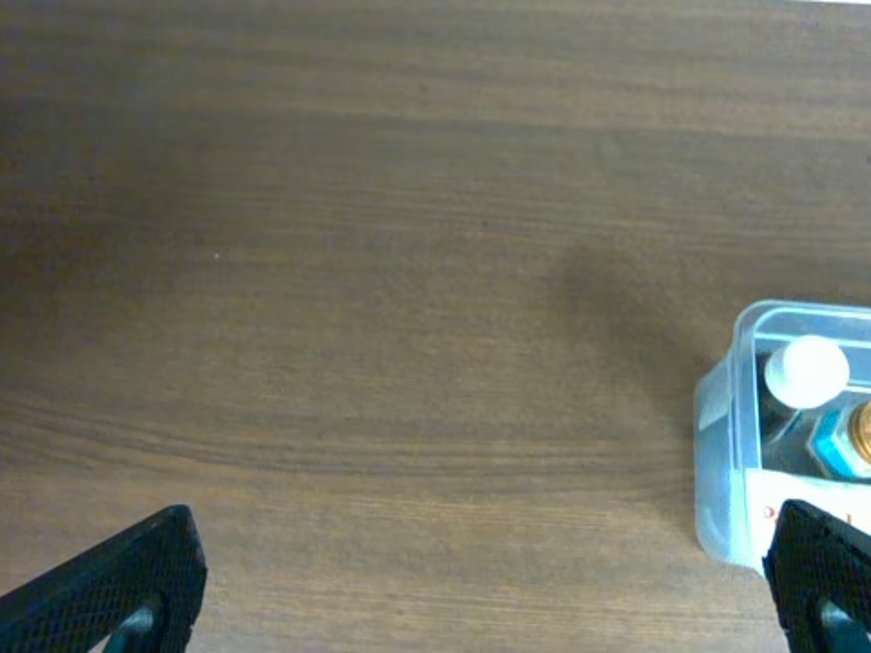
- width of the white cap at (x=806, y=370)? Use inches. Just the number.
= 1.4
- How far is the white cap at (x=806, y=370) from me, looking through this camera? Use inches. Just the number.
= 10.4
